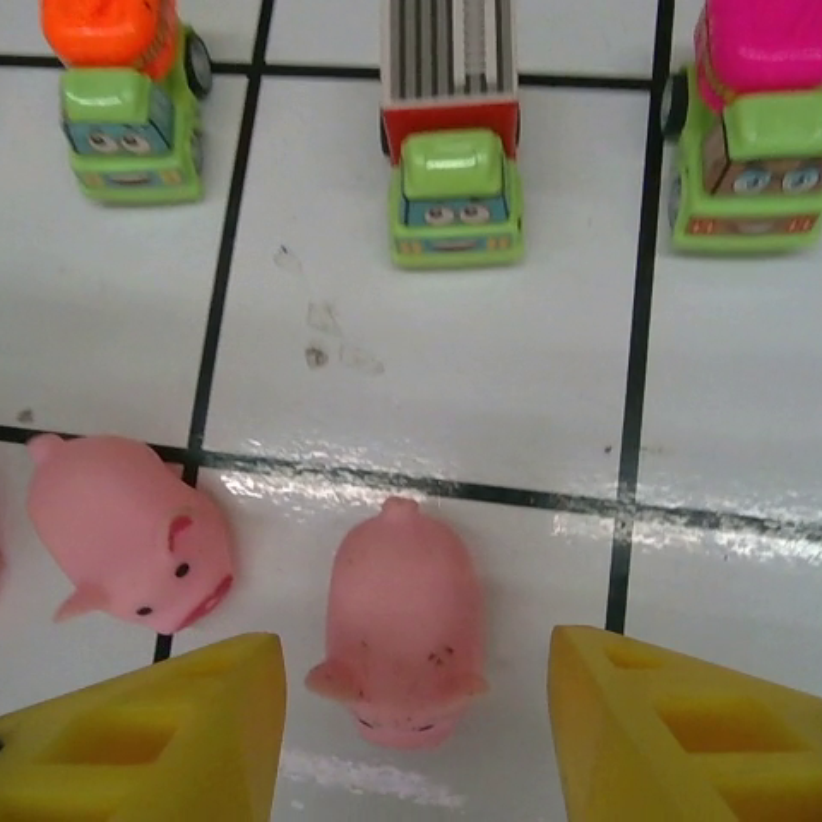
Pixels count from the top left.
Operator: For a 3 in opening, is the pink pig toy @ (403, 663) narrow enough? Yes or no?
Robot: Yes
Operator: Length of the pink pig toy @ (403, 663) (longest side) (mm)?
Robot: I'd say 46 mm.
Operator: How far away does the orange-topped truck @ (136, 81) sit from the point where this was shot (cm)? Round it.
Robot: The orange-topped truck @ (136, 81) sits about 14 cm away.
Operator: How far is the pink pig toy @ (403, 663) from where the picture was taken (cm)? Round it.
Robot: Roughly 13 cm from the viewpoint.
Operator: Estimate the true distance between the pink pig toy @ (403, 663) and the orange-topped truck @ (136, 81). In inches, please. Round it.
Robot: I get 5 in.
